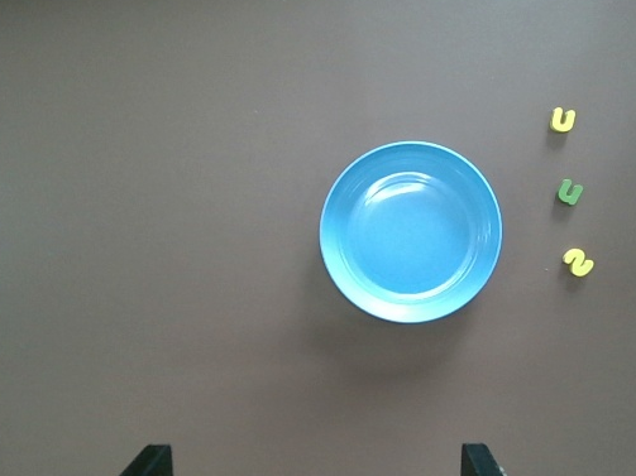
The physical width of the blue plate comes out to 20 cm.
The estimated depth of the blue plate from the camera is 55 cm.
